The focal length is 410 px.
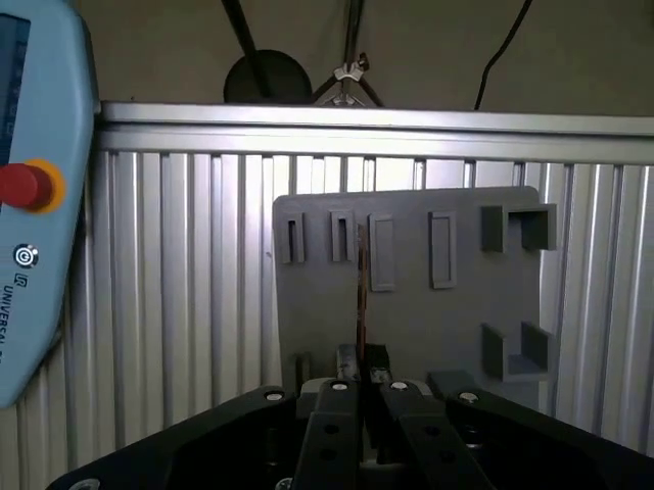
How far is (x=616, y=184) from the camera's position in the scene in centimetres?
31.9

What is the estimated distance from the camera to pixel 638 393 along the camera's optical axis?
331 millimetres

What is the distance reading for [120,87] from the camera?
45.88 inches

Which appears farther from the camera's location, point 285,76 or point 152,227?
point 285,76

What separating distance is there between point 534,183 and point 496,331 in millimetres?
120

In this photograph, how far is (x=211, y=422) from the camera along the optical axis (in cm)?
9.8

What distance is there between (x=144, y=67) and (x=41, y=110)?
41.51 inches

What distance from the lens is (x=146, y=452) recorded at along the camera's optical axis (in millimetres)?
85

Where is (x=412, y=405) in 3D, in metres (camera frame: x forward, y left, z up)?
(0.107, -0.023, -0.042)

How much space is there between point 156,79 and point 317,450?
1.304 metres

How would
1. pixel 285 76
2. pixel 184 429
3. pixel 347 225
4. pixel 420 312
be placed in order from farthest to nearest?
pixel 285 76
pixel 420 312
pixel 347 225
pixel 184 429

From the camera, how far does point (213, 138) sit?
0.310m

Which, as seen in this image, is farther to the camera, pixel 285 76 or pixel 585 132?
pixel 285 76

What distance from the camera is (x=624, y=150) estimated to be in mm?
315

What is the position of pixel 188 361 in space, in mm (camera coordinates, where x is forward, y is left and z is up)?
(323, 112, -90)

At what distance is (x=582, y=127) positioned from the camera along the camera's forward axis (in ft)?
1.023

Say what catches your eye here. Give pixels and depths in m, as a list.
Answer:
- grey fixture tray (428, 328): 0.317 m
- light-blue teach pendant (30, 203): 0.256 m

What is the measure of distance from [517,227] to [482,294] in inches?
2.32
